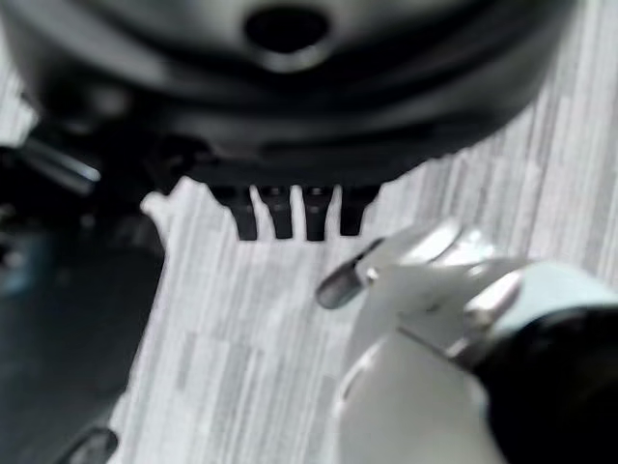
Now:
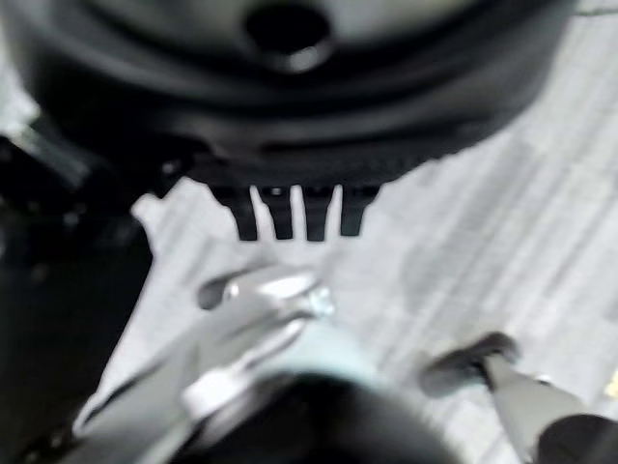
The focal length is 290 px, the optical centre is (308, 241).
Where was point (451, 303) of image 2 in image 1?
hidden
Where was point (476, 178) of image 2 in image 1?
[413, 200]
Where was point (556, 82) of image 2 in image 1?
hidden
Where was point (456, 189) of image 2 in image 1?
[399, 216]
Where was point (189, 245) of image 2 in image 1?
[172, 349]
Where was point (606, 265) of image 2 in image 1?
[561, 237]
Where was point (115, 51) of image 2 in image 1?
on the gripper
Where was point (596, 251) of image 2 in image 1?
[546, 228]
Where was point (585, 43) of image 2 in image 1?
hidden
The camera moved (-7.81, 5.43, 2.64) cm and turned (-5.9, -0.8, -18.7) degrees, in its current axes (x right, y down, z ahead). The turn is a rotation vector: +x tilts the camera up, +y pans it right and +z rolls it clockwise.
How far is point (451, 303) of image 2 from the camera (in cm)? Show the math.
Match in image 1: hidden, so can't triangulate
Depth ≈ 59.8 cm
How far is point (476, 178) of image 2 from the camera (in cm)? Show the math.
Match in image 1: (413, 200)
Lens distortion: small
Without the rotation = (413, 200) rotated by (5.9, 0.8, 18.7) degrees = (432, 207)
Disparity in x = 432 - 476 = -44 px
Pixels from centre = 432 - 308 = 124 px
Depth = (focal length · move right - pixels from centre · move ahead) / disparity = (290 · (-7.81) - 124 · 2.64) / (-44) = (-2264.9 - 327.36) / (-44) = -2592.26 / (-44) = 58.9 cm
